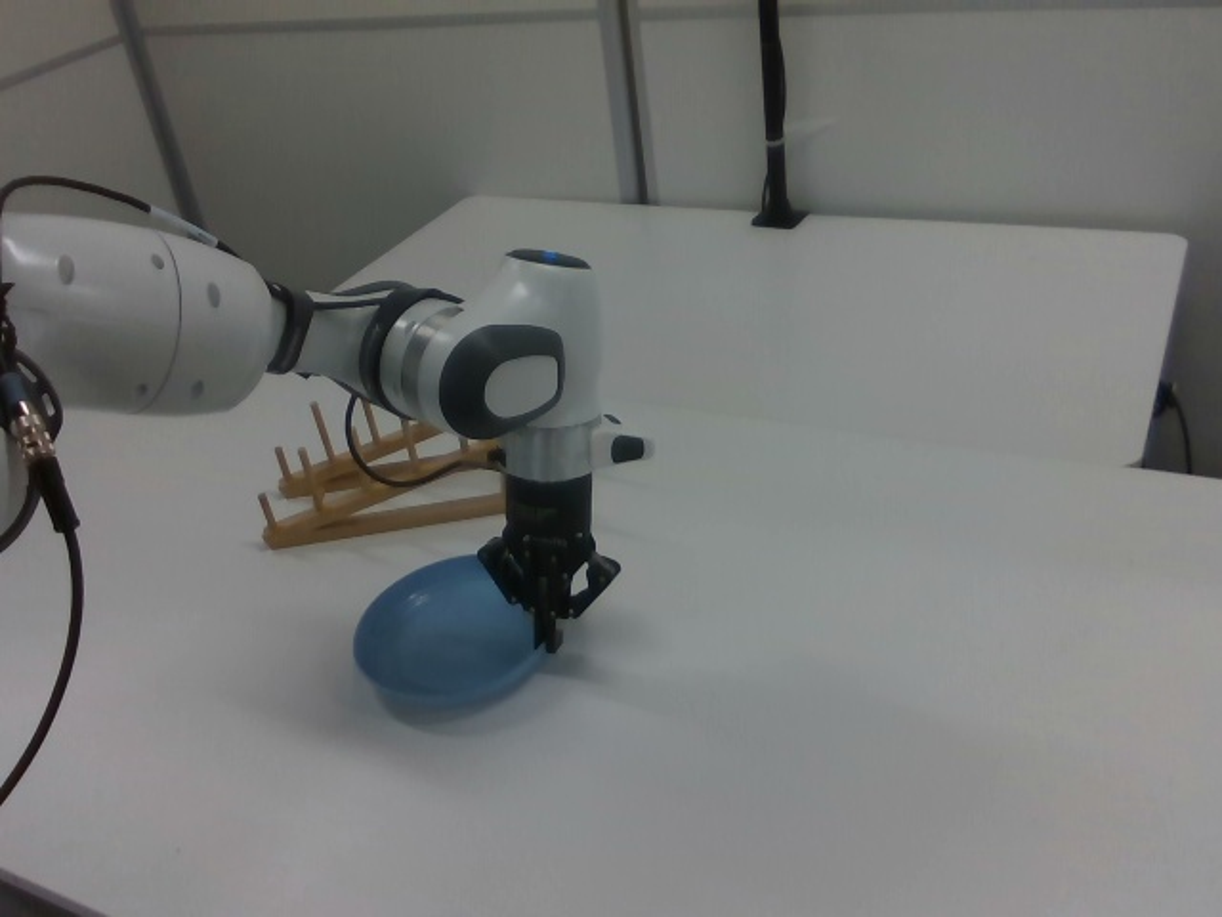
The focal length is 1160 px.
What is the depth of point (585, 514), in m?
0.978
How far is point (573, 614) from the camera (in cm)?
100.8
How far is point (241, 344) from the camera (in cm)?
68.0
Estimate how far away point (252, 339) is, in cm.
68.6
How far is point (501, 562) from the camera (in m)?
1.028
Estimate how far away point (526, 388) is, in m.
0.859
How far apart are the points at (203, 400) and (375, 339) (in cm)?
21.1
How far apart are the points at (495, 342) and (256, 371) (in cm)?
19.0
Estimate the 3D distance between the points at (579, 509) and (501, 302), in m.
0.199
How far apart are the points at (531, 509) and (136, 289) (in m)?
0.403
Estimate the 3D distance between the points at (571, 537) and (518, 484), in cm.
6.7
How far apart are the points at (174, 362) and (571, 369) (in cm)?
33.4
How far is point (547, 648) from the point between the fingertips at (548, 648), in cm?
1.3
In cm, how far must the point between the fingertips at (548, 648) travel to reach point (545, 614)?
3.5
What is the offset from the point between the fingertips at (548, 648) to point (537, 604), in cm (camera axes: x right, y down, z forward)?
-0.9, -4.3, -2.8
